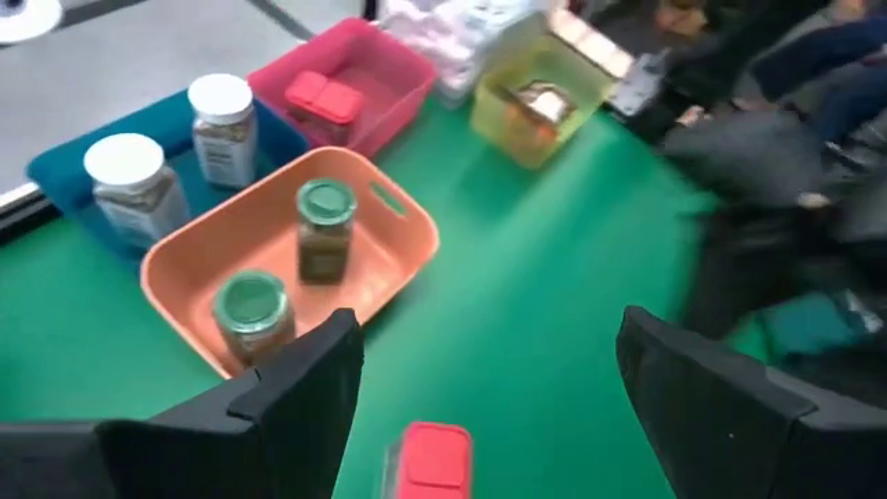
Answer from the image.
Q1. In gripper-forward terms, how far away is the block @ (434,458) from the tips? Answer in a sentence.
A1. The forward offset of the block @ (434,458) from the gripper's fingertips along the tool axis is 141 millimeters.

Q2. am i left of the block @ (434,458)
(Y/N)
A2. N

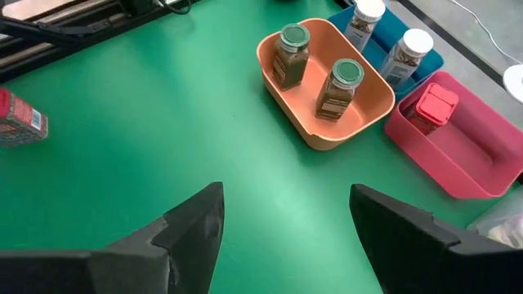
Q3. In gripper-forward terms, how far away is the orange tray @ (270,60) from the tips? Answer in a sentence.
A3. The forward offset of the orange tray @ (270,60) from the gripper's fingertips along the tool axis is 383 millimeters.

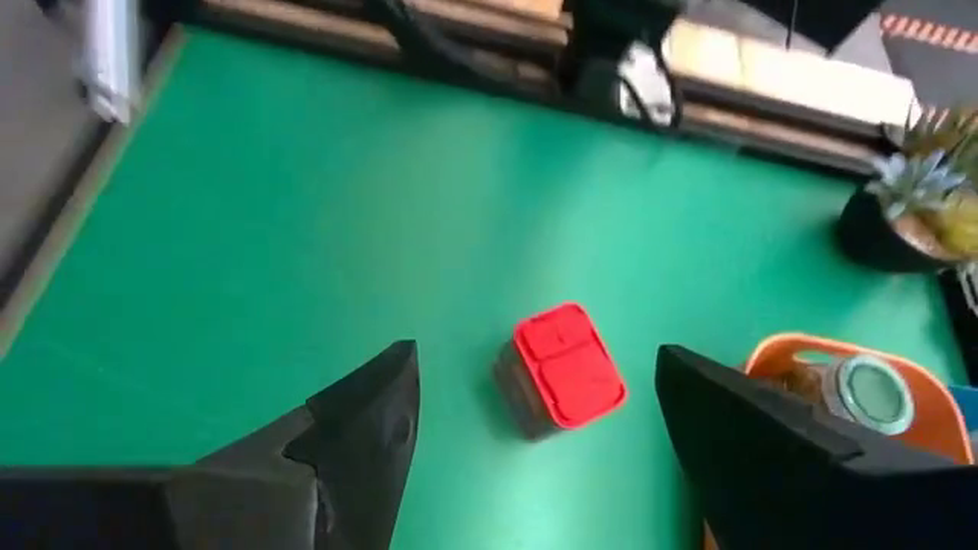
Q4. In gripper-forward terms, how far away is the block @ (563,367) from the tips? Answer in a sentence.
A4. The forward offset of the block @ (563,367) from the gripper's fingertips along the tool axis is 147 millimeters.

